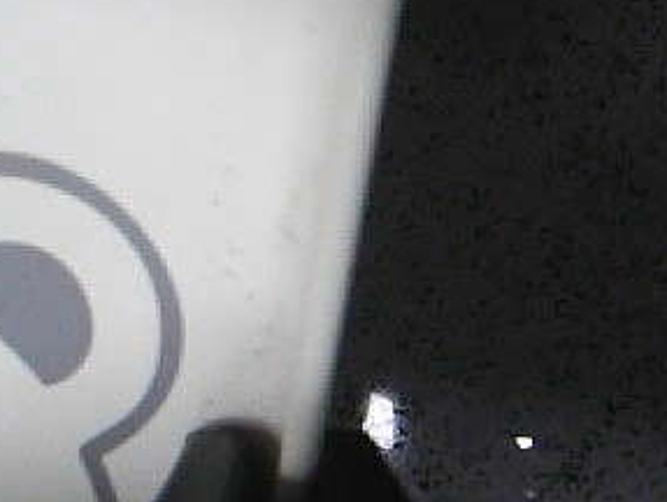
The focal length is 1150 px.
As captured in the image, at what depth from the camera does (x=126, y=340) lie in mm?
120

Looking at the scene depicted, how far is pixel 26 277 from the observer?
0.119 m

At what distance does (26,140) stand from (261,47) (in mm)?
26

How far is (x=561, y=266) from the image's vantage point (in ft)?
0.785

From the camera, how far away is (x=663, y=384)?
23.9cm

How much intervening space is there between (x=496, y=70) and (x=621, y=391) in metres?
0.070

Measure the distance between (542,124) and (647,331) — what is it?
0.047m

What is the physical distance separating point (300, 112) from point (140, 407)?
0.036 meters

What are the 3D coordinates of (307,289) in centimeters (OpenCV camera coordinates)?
(-0.3, 0.4, 11.8)

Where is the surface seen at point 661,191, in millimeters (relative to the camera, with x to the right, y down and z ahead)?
(65, -12, 234)

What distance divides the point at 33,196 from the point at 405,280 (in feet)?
0.442

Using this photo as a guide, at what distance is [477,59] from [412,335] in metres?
0.059

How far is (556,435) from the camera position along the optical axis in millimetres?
243

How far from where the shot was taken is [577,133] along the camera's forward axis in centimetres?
23.6

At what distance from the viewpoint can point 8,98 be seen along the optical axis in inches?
4.52

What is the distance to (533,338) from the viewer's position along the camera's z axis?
24.1 centimetres

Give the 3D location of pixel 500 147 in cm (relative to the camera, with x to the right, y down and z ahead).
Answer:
(3.4, -2.1, 23.8)

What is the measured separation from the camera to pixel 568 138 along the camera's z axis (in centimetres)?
23.6

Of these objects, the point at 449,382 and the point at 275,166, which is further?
the point at 449,382

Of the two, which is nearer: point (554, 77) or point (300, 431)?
point (300, 431)

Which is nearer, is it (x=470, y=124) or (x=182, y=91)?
(x=182, y=91)
